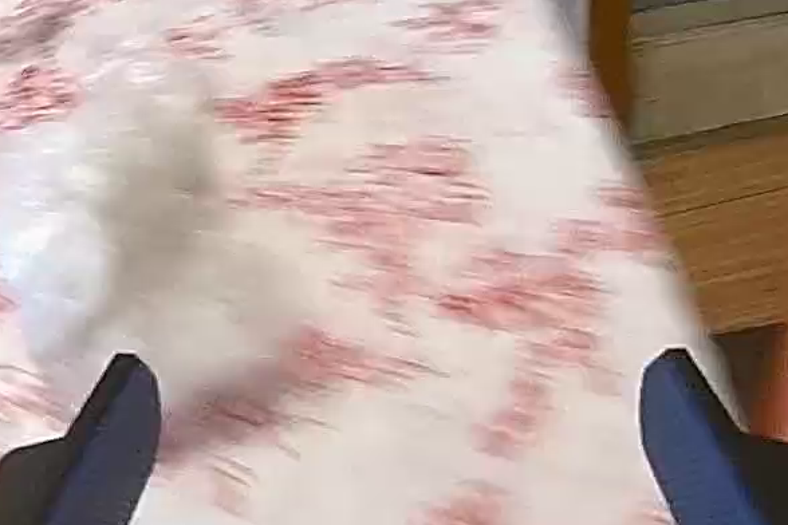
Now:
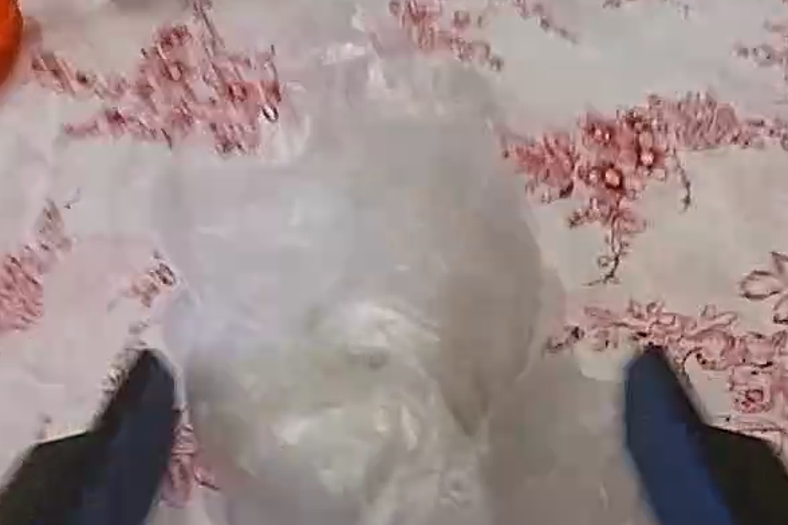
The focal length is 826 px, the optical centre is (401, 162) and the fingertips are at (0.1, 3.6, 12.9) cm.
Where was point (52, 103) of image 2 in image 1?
out of view
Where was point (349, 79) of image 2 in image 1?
[109, 72]
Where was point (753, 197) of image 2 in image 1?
[376, 112]
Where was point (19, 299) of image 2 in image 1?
out of view
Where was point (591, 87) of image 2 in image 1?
[283, 62]
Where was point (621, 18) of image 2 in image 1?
[317, 16]
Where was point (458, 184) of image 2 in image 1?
[148, 119]
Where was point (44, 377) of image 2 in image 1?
out of view
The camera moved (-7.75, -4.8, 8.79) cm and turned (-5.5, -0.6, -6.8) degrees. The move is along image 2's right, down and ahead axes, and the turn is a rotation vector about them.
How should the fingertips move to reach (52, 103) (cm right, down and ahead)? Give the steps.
In image 1: out of view, so can't triangulate
Depth by eye ≈ 19.6 cm
Right of the camera ≈ -8.9 cm
Down from the camera ≈ -1.5 cm
From the fingertips = (right, down, depth) - fingertips = (-8.9, -1.5, 19.6) - (0.1, 3.6, 12.9) = (-9.0, -5.1, 6.7) cm
Between the fingers? no
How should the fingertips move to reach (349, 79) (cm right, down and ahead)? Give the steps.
In image 1: (109, 72)
Lens distortion: too large to triangulate
Depth by eye ≈ 16.7 cm
Right of the camera = (x - centre x) × depth / focal length = (349 - 401) × 16.7 / 826 = -1.1 cm
Down from the camera = (y - centre y) × depth / focal length = (79 - 162) × 16.7 / 826 = -1.7 cm
From the fingertips = (right, down, depth) - fingertips = (-1.1, -1.7, 16.7) - (0.1, 3.6, 12.9) = (-1.2, -5.3, 3.8) cm
Between the fingers? no
